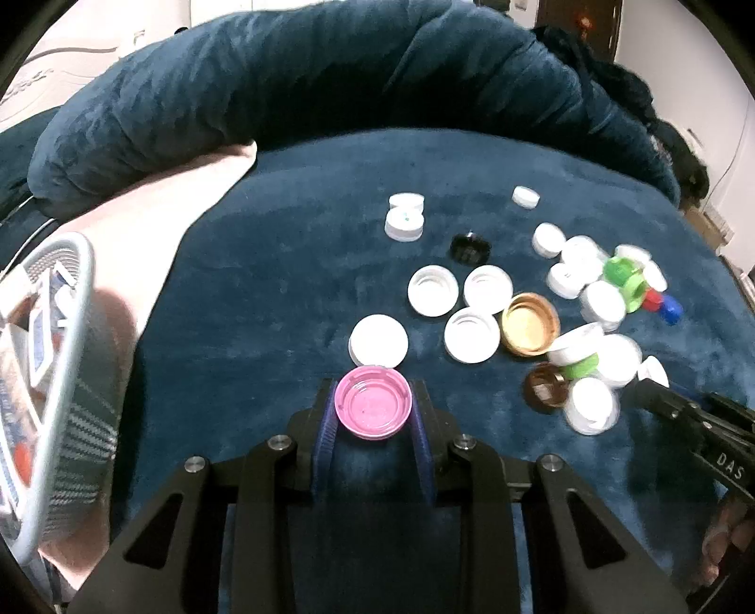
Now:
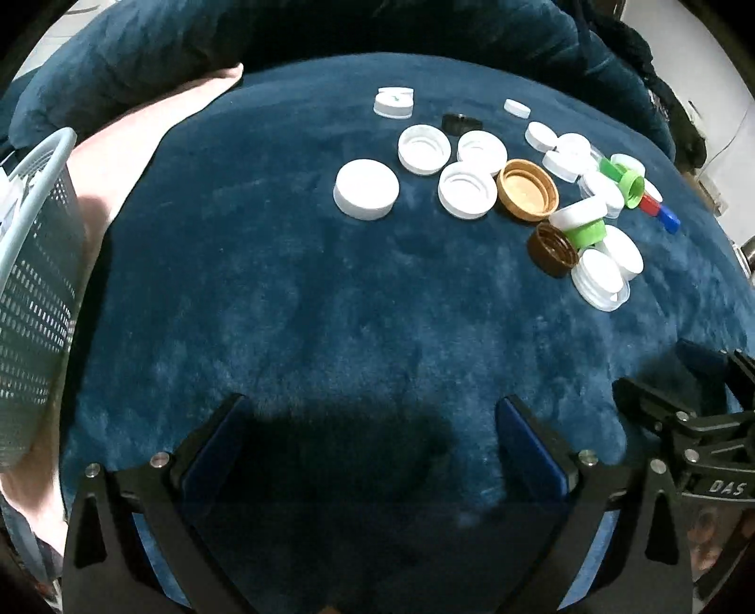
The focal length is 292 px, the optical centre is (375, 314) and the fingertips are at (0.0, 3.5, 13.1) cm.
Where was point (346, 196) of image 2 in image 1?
[359, 358]
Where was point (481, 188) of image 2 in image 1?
[485, 329]
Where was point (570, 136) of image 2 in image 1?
[576, 240]
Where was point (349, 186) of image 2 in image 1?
[362, 348]
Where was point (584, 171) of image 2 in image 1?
[588, 281]
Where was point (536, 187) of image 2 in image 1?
[538, 318]
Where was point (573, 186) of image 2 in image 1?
[575, 302]
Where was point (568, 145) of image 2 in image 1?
[574, 251]
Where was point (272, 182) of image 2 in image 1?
[290, 327]
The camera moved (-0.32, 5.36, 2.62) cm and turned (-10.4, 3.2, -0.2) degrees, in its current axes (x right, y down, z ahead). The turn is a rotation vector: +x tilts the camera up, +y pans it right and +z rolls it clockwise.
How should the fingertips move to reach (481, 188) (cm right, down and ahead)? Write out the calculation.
In image 1: (485, 329)
Lens distortion: too large to triangulate
Estimated depth ~ 13.8 cm
Right of the camera ~ 5.6 cm
Down from the camera ~ -6.7 cm
Offset = (right, down, depth) - fingertips = (5.6, -6.7, 13.8) - (0.0, 3.5, 13.1) = (5.6, -10.2, 0.7) cm
Between the fingers? no
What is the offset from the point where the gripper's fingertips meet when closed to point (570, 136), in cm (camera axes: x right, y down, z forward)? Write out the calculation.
In image 1: (576, 240)
Lens distortion: too large to triangulate
Estimated depth ~ 17.9 cm
Right of the camera ~ 17.3 cm
Down from the camera ~ -15.7 cm
Offset = (right, down, depth) - fingertips = (17.3, -15.7, 17.9) - (0.0, 3.5, 13.1) = (17.3, -19.2, 4.8) cm
Between the fingers? no
